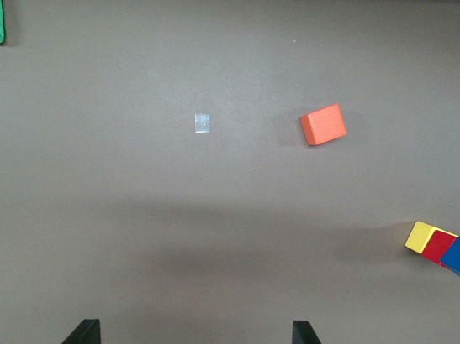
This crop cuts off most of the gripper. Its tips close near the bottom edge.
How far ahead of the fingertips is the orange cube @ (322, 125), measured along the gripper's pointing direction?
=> 34.6 centimeters
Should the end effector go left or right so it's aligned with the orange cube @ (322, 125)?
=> Right
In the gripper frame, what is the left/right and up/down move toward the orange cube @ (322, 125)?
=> Right: 16.9 centimeters, then up: 15.4 centimeters
